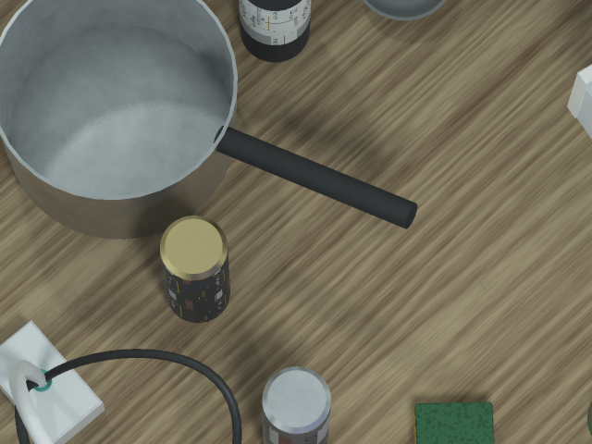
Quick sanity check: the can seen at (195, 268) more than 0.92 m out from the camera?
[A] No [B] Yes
[B] Yes
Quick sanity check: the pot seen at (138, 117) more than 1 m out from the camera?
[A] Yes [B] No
[A] Yes
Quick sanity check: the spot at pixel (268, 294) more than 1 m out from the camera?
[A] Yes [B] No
[A] Yes
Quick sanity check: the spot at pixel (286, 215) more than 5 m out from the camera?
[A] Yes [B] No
[B] No
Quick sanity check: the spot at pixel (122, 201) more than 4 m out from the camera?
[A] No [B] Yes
[A] No
